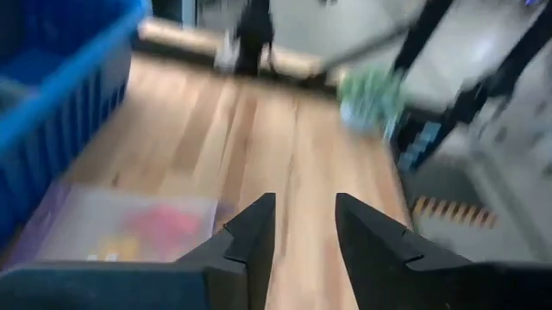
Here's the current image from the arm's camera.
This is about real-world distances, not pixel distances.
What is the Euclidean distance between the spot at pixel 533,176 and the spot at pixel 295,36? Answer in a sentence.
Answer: The spot at pixel 533,176 and the spot at pixel 295,36 sit about 207.6 cm from each other.
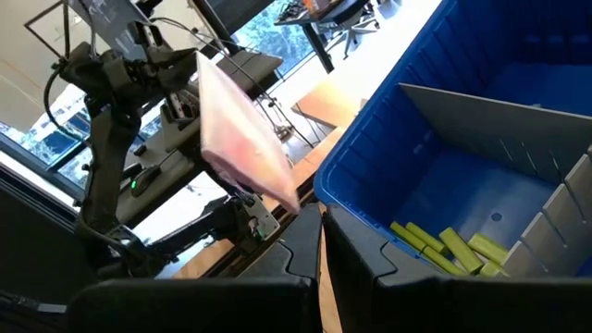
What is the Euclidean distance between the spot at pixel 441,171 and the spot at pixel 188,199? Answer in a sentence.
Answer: The spot at pixel 441,171 and the spot at pixel 188,199 sit about 250.8 cm from each other.
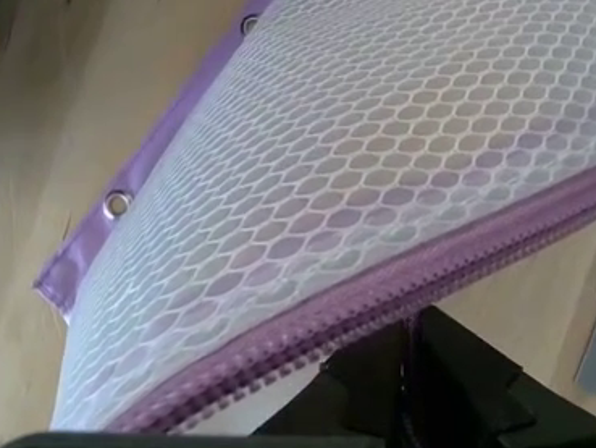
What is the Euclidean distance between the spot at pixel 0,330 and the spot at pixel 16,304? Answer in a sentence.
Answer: The spot at pixel 0,330 and the spot at pixel 16,304 sit about 1.5 cm from each other.
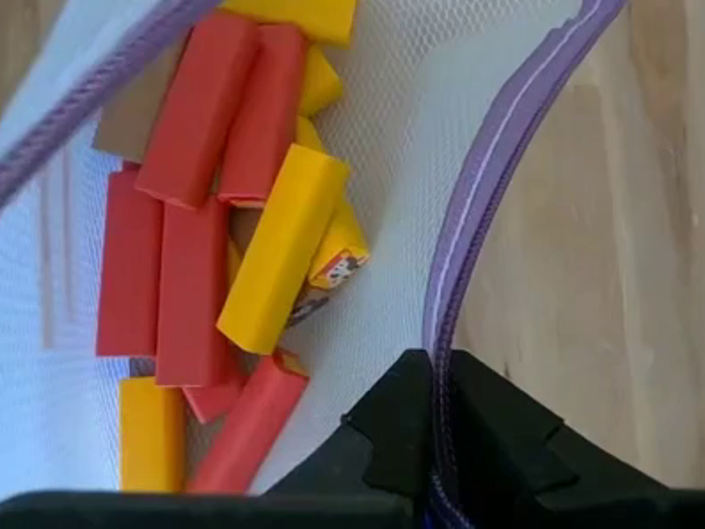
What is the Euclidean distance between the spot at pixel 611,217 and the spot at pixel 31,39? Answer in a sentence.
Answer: The spot at pixel 611,217 and the spot at pixel 31,39 sit about 28.2 cm from each other.
